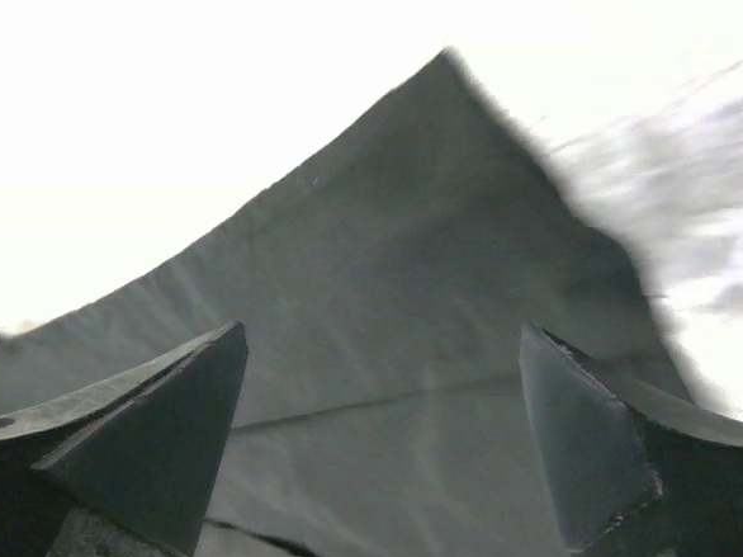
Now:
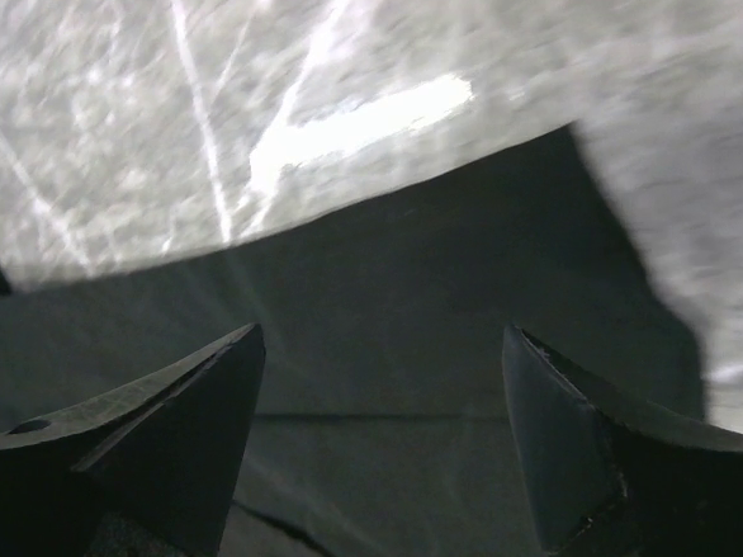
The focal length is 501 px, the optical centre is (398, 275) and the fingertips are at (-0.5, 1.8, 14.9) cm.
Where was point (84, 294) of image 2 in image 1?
[63, 331]
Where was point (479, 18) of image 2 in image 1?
out of view
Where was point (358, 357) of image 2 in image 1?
[311, 347]
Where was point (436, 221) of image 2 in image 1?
[351, 183]
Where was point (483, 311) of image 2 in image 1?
[418, 270]
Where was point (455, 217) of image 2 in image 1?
[368, 174]
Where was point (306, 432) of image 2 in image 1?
[280, 437]
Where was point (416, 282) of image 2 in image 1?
[346, 254]
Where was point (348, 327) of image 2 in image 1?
[294, 318]
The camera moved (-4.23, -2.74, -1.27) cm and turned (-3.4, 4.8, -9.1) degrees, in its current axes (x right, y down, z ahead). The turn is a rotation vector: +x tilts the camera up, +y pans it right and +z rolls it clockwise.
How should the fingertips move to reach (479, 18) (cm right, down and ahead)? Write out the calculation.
Match in image 1: out of view, so can't triangulate
Depth by eye ~ 16.1 cm
Right of the camera = (x - centre x) * depth / focal length = (479 - 398) * 16.1 / 501 = 2.6 cm
Down from the camera = (y - centre y) * depth / focal length = (18 - 275) * 16.1 / 501 = -8.3 cm
From the fingertips = (right, down, depth) - fingertips = (2.6, -8.3, 16.1) - (-0.5, 1.8, 14.9) = (3.1, -10.1, 1.2) cm
Would the fingertips close on that exact spot? no
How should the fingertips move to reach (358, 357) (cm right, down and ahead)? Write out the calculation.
Match in image 1: (311, 347)
Lens distortion: small
Without the rotation = (311, 347) rotated by (3.4, -4.8, 9.1) degrees = (260, 300)
Shift in x = 260 - 358 = -98 px
Pixels from centre = 260 - 398 = -138 px
Depth = (focal length * move right - pixels from centre * move ahead) / shift = (501 * (-4.23) - (-138) * (-1.27)) / (-98) = (-2119.23 - 175.26) / (-98) = -2294.49 / (-98) = 23.4 cm
Right of the camera = (x - centre x) * depth / focal length = (358 - 398) * 23.4 / 501 = -1.9 cm
Down from the camera = (y - centre y) * depth / focal length = (357 - 275) * 23.4 / 501 = 3.8 cm
From the fingertips = (right, down, depth) - fingertips = (-1.9, 3.8, 23.4) - (-0.5, 1.8, 14.9) = (-1.4, 2.0, 8.5) cm
Would the fingertips close on that exact spot? no
